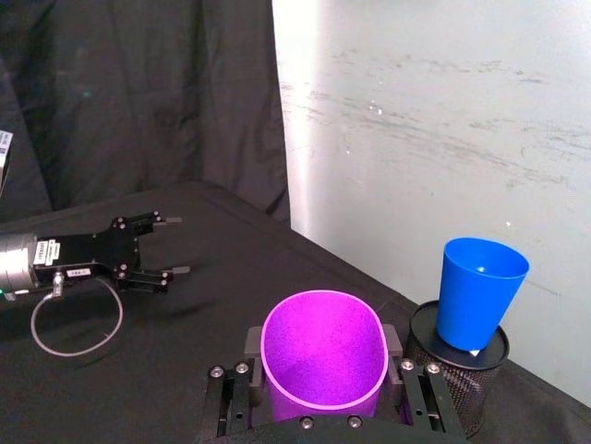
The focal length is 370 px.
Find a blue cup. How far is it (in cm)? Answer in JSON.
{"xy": [476, 314], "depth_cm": 28.3}
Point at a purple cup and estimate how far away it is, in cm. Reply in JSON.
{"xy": [323, 339], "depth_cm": 17.0}
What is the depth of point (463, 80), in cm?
63.5
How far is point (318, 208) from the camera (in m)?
1.076
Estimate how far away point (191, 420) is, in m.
0.346
